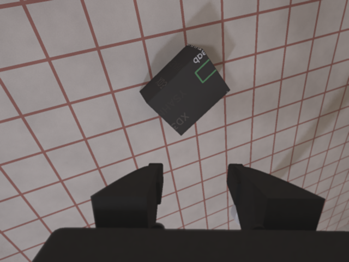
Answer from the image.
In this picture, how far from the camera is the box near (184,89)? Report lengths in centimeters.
Around 24 centimeters.
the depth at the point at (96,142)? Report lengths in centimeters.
Looks like 28 centimeters.
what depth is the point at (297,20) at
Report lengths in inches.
12 inches.
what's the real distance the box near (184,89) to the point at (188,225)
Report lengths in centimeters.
About 30 centimeters apart.
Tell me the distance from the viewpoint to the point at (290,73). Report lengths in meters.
Maybe 0.33 meters.
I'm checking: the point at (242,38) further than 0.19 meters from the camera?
yes
